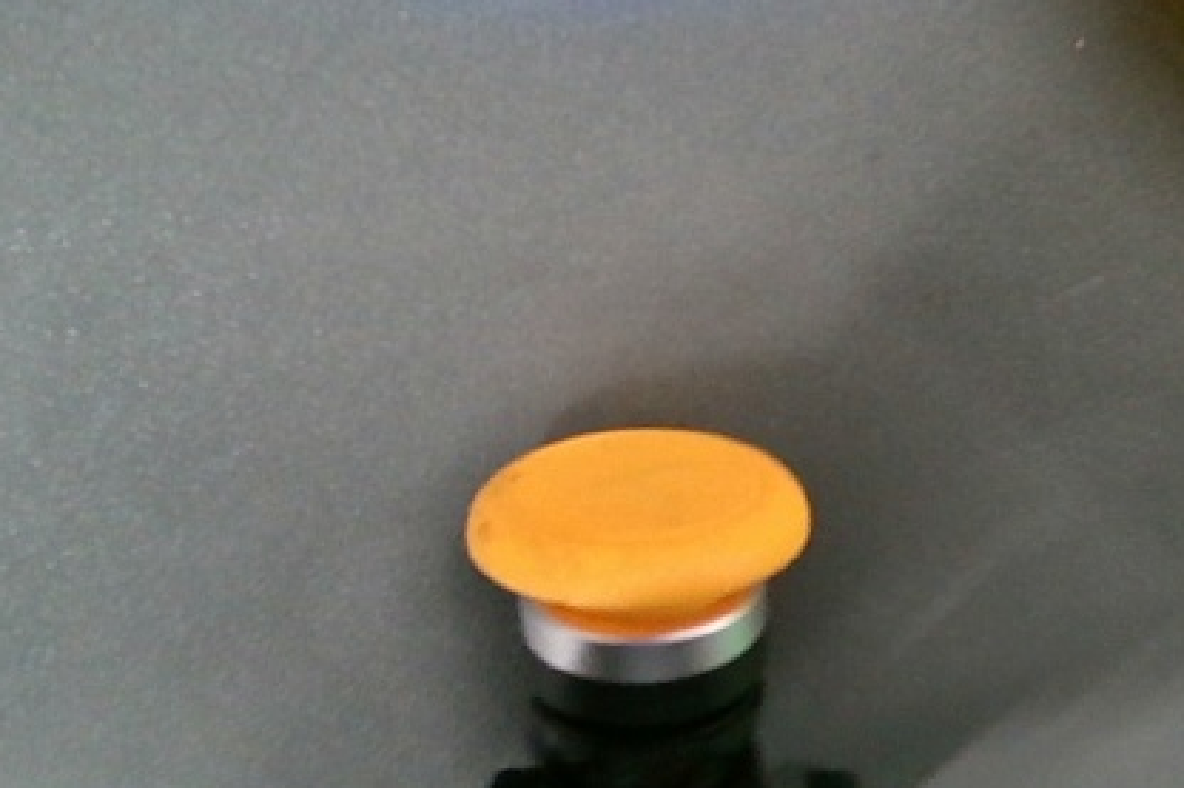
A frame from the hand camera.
How long is it, the orange-yellow-capped button at (x=638, y=527)?
A: 0.039 meters
B: 0.022 meters
Answer: A
At what distance from the camera does the orange-yellow-capped button at (x=638, y=527) appear?
A: 0.058 meters
B: 0.121 meters
Answer: B
